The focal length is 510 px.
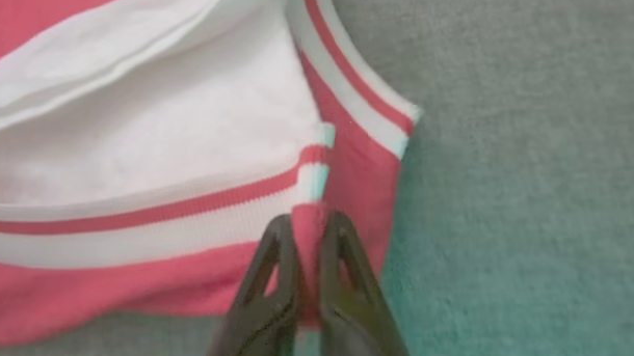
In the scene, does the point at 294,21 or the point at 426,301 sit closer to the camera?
the point at 426,301

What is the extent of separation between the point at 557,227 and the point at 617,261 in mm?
14

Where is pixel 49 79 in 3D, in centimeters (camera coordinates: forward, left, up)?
(13.8, 7.4, 2.7)

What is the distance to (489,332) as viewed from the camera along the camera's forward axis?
117 mm

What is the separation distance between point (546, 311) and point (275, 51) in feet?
0.300

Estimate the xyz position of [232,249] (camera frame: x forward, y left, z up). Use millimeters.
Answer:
(121, 20, -17)

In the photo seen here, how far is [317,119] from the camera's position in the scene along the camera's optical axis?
0.406 ft

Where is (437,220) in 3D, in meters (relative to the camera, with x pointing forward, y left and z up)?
(0.128, -0.030, -0.011)

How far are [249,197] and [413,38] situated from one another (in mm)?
67

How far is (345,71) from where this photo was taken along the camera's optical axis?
0.141 metres

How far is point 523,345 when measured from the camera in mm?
115

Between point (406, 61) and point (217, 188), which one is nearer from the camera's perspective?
point (217, 188)

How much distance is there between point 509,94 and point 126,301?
0.370 feet

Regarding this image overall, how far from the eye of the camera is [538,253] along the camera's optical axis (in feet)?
0.395

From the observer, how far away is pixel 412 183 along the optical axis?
133mm

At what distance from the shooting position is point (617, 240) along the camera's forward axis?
0.385ft

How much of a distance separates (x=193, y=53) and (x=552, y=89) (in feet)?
0.311

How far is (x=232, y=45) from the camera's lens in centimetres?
13.9

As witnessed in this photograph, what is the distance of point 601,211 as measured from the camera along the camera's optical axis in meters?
0.120

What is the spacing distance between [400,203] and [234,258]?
4.4 centimetres
